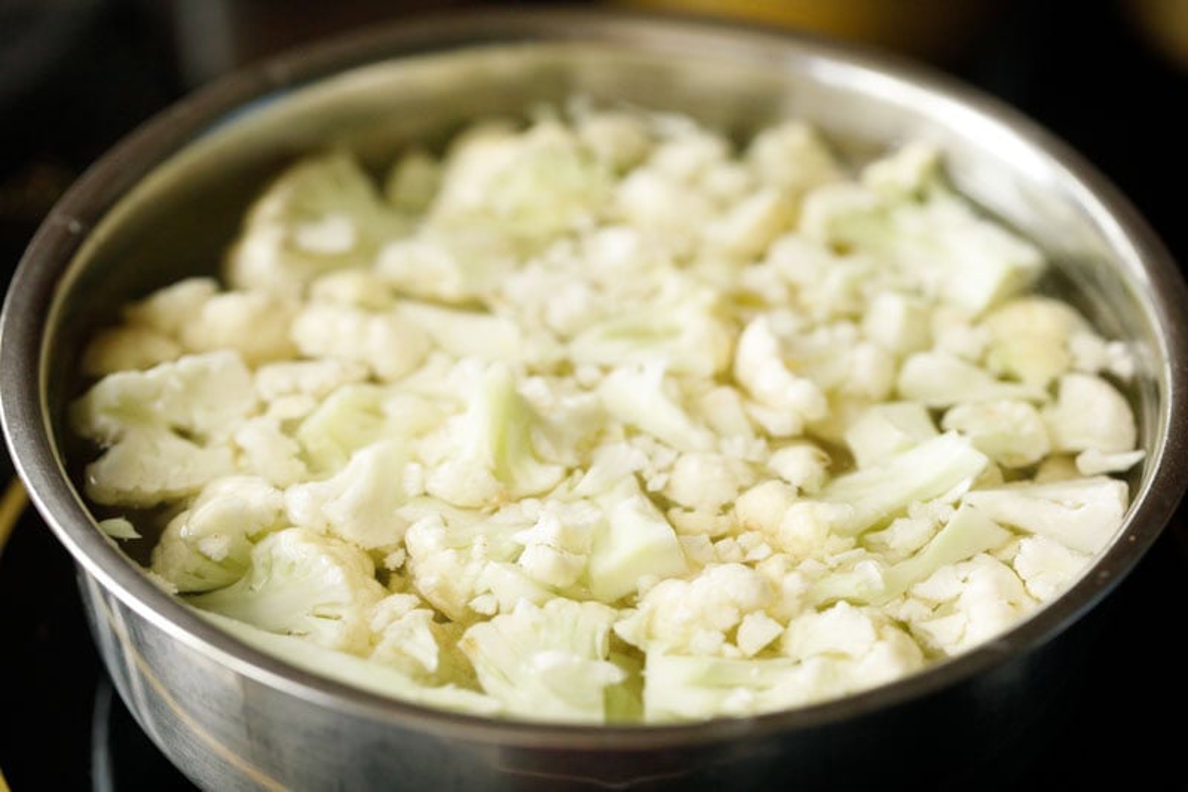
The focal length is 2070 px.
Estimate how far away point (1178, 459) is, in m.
0.385
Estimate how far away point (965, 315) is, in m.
0.473
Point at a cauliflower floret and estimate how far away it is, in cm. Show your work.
Location: (777, 673)
Edges: (643, 697), (919, 650)
Size in pixels = √((919 − 643)² + (697 − 650)²) = 280 px
Real size ≈ 5.0 cm
Depth = focal length × real size ÷ size in pixels = 2070 × 5.0 ÷ 280 = 37.0 cm
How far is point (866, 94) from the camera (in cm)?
52.4
